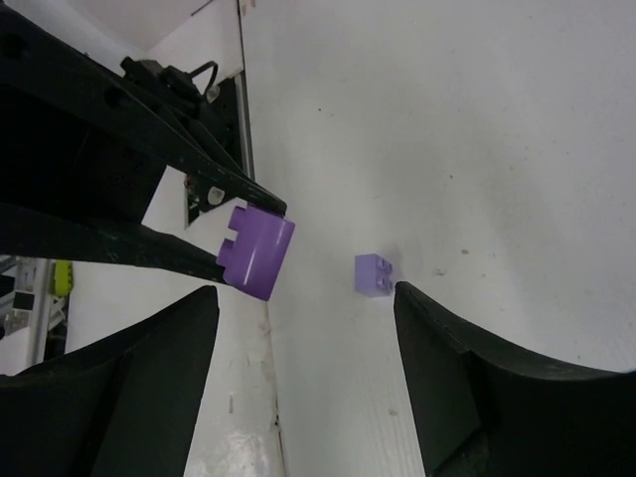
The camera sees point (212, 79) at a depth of five hundred seventy-two millimetres.
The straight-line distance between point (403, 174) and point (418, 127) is forty-nine millimetres.
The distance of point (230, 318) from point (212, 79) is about three hundred fifty-five millimetres.
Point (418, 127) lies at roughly three hundred seventy-eight millimetres from the camera.
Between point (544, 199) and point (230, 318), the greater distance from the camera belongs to point (230, 318).
